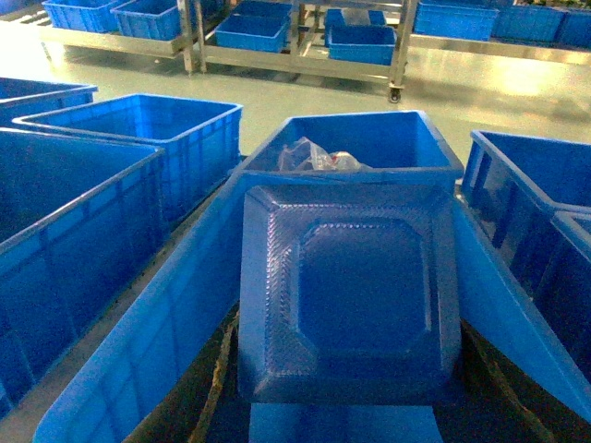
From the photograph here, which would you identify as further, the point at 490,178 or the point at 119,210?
the point at 490,178

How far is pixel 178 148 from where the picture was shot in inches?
27.04

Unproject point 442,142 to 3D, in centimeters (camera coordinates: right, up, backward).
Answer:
(25.1, 15.8, -66.8)

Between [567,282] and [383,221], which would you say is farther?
[567,282]

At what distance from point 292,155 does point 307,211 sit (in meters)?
0.76

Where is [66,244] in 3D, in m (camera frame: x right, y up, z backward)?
(-0.259, -0.015, -0.408)

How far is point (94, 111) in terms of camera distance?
2.865 ft

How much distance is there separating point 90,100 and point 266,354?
1206 millimetres

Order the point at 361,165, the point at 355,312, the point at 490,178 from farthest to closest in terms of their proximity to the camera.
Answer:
the point at 361,165 → the point at 490,178 → the point at 355,312

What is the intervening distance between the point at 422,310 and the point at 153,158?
22.82 inches

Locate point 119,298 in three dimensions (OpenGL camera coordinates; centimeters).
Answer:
(-24.9, -9.3, -50.7)

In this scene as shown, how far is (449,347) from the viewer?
0.07 m

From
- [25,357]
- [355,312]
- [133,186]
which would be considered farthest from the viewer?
[133,186]

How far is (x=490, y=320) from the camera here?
35.9 cm

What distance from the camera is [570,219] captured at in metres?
0.48

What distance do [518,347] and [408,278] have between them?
0.30 meters

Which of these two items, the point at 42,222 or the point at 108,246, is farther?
the point at 108,246

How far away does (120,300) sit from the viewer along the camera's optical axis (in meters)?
0.50

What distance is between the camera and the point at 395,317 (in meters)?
0.07

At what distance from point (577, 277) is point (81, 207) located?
591 millimetres

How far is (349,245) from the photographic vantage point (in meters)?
0.07

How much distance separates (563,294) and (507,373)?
0.50m

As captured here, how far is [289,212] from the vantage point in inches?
2.95
